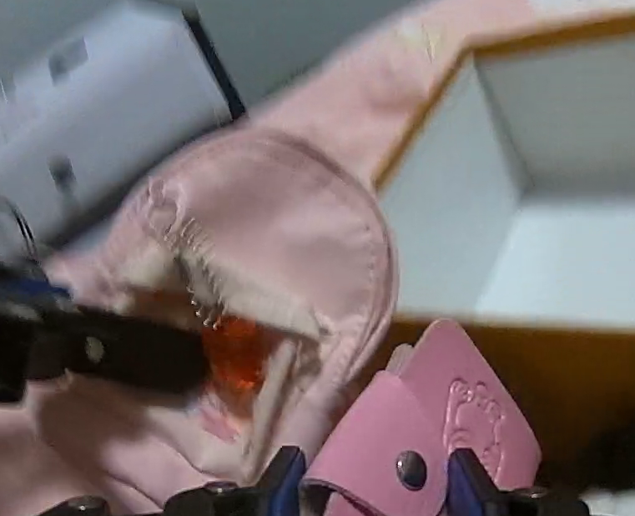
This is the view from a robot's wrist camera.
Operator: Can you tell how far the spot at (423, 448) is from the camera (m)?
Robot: 0.137
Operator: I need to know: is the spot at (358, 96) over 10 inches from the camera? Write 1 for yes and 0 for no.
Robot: 1
